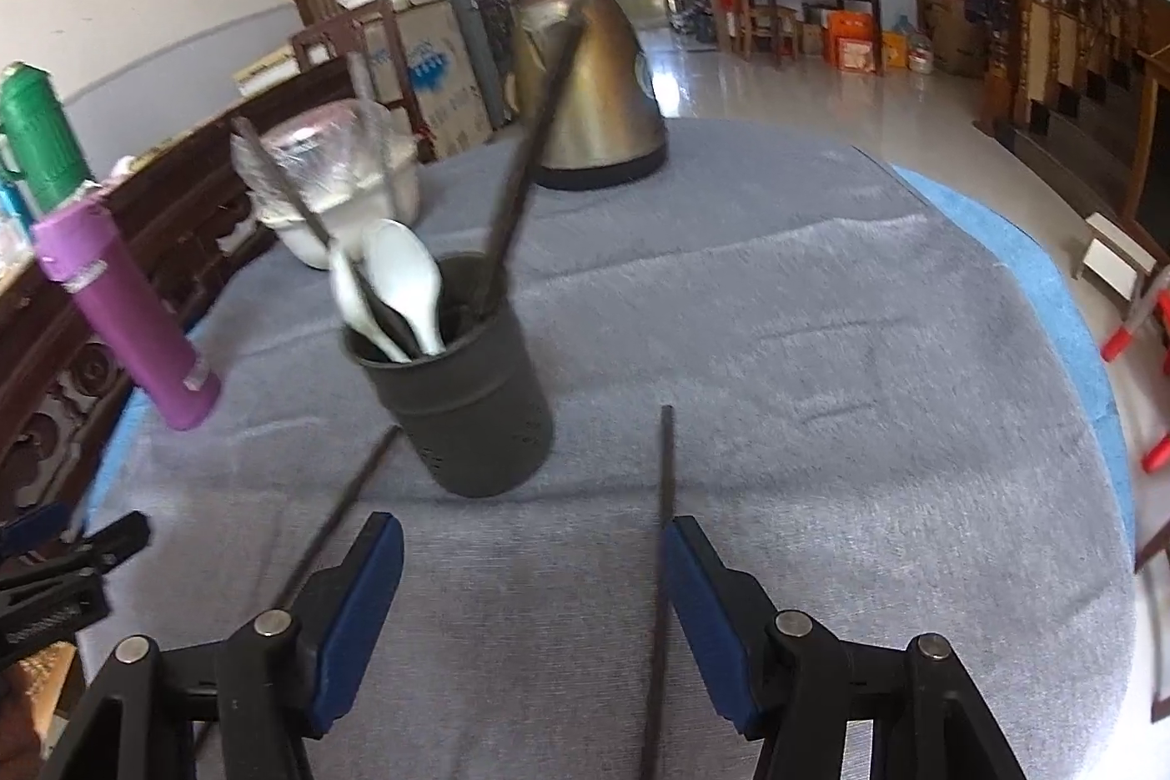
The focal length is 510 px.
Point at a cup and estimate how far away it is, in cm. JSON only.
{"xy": [470, 405], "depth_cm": 21.3}
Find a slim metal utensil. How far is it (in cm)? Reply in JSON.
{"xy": [530, 153], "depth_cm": 19.0}
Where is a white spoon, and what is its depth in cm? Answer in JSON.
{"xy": [401, 265], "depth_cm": 22.4}
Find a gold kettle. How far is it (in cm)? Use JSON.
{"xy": [610, 138], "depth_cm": 44.2}
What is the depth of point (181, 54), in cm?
124.7
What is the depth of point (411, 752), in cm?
17.2
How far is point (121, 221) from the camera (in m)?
0.414
